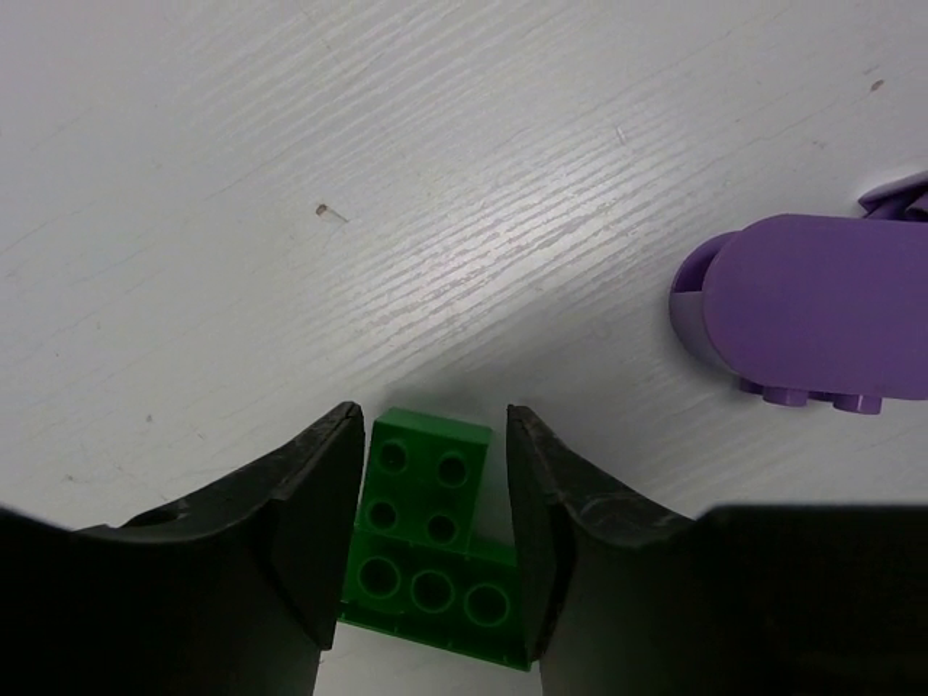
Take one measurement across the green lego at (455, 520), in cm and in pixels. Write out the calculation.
Real size ≈ 6.5 cm
Opposite edges: (432, 645), (473, 425)
Size in pixels = sqrt((473 - 432)^2 + (645 - 425)^2) = 224 px
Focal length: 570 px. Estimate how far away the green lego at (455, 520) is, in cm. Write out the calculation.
Distance from the camera = focal length * real size / size in pixels = 570 * 6.5 / 224 = 16.5 cm
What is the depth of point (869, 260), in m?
0.12
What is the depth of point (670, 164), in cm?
15.5
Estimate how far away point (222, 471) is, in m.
0.18
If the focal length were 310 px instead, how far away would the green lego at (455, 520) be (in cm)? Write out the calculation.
Distance from the camera = focal length * real size / size in pixels = 310 * 6.5 / 224 = 9.0 cm
